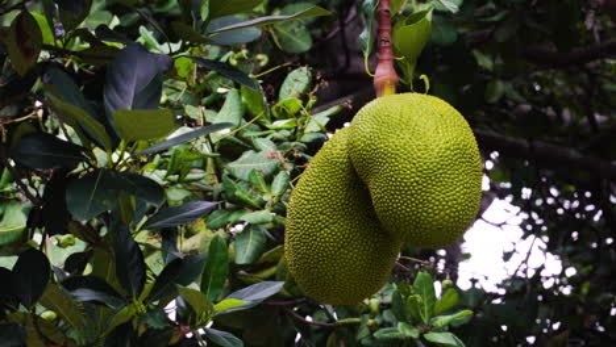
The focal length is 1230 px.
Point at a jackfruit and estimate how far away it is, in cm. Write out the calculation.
Pixel: (336, 230)
Edge pixels: (324, 145), (346, 304)
Apparent span = √((346 − 324)² + (304 − 145)²) = 161 px
Real span ≈ 28.0 cm
Depth = focal length × real span ÷ apparent span = 1230 × 28.0 ÷ 161 = 213.9 cm
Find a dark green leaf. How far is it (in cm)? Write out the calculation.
Pixel: (275, 19)
Edge pixels: (208, 30), (331, 12)
Apparent span = √((331 − 208)² + (30 − 12)²) = 124 px
Real span ≈ 18.3 cm
Depth = focal length × real span ÷ apparent span = 1230 × 18.3 ÷ 124 = 181.5 cm
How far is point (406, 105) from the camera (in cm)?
206.3
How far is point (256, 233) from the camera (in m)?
2.527
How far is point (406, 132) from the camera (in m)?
2.028
